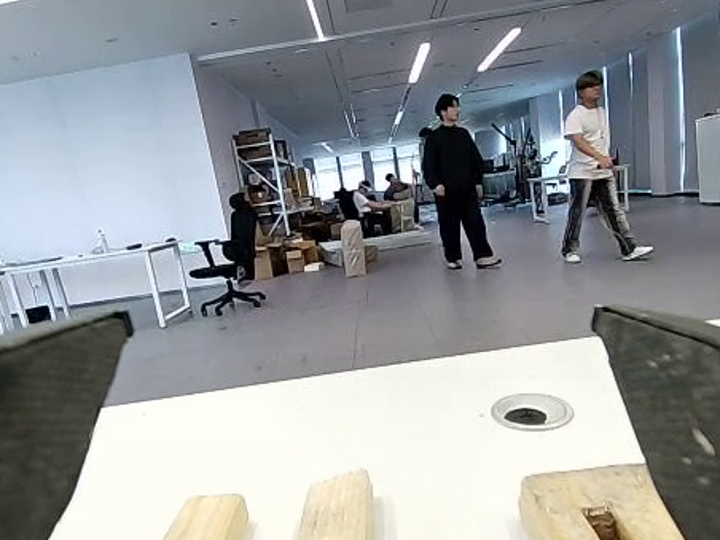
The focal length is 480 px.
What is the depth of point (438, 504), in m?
0.297
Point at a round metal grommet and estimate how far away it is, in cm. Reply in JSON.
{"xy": [531, 411], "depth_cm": 41.0}
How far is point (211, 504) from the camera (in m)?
0.292
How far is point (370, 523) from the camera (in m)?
0.262
